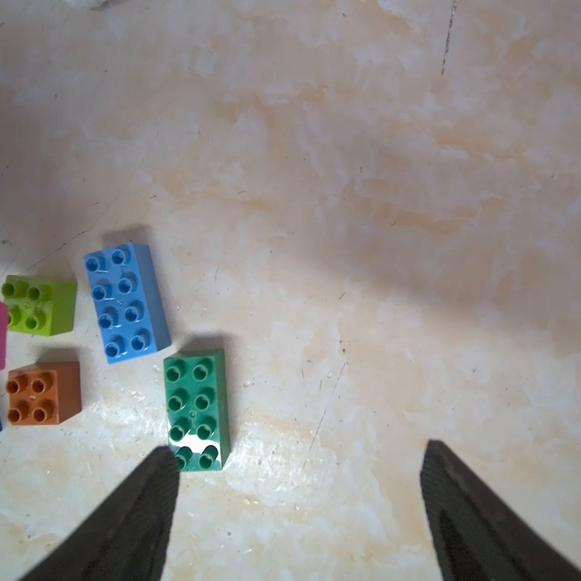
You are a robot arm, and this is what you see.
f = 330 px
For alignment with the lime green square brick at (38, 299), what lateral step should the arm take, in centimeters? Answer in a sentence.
Measured sideways from the fingers, the position of the lime green square brick at (38, 299) is 16.0 centimeters to the left.
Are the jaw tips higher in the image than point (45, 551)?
Yes.
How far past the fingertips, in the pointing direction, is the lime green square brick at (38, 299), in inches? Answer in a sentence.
The lime green square brick at (38, 299) lies ahead of the gripper tips, along the gripper axis, by 4.5 inches.
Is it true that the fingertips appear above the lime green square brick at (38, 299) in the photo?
No.
